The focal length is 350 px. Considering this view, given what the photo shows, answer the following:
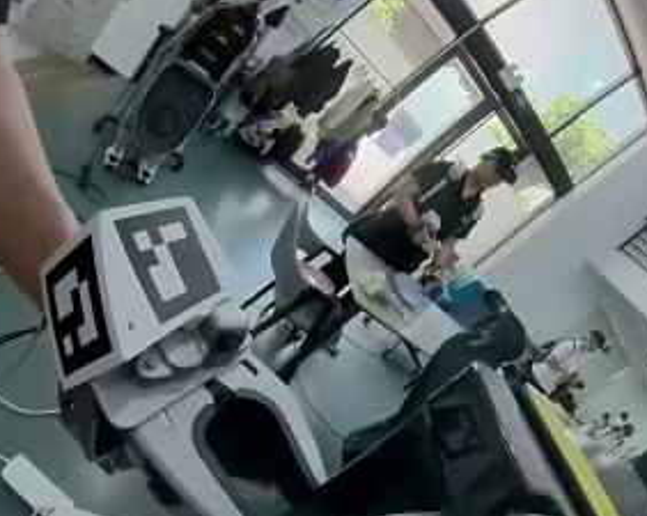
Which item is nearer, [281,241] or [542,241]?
[281,241]

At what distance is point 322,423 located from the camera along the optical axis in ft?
6.33

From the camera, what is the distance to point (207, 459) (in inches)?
7.06

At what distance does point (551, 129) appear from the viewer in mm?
4038

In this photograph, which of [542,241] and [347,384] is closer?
[347,384]

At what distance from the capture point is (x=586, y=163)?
4174 mm

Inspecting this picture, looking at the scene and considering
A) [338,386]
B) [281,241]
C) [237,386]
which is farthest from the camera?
[338,386]

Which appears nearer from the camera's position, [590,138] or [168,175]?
[168,175]

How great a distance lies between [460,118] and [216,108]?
2.72 metres

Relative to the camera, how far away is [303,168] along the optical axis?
4.25 meters

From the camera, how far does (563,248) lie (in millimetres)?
4469

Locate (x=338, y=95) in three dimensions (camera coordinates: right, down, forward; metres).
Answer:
(0.073, -1.687, 3.721)

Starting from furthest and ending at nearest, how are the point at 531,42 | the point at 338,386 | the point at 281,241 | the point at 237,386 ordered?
the point at 531,42 → the point at 338,386 → the point at 281,241 → the point at 237,386

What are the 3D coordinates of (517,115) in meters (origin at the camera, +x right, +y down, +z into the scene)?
(2.286, -1.966, 3.986)

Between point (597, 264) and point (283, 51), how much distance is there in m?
5.25

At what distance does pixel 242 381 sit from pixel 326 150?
3.94 meters

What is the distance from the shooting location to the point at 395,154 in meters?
4.42

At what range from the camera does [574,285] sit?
186.16 inches

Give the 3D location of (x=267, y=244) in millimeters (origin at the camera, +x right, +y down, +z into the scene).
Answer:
(-451, -113, 3015)

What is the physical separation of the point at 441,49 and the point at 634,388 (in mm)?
6558

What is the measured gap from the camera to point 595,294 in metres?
4.77

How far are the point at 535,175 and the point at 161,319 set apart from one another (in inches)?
210.02

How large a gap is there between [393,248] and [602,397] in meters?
6.08
